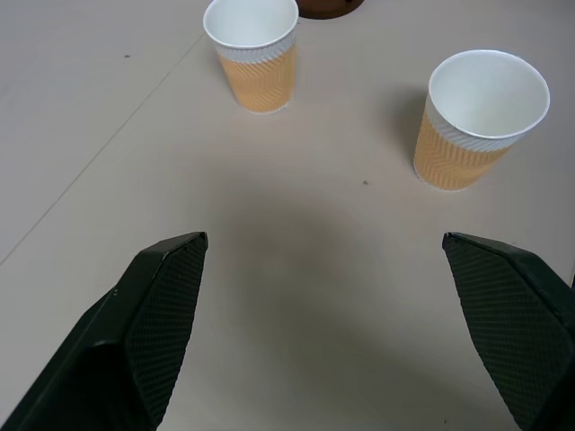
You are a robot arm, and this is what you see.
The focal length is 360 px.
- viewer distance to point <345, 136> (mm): 321
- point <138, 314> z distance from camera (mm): 62
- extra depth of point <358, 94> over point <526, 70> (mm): 109
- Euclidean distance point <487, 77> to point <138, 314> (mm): 276
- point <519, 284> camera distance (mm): 71
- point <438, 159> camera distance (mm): 255
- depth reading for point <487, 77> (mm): 248
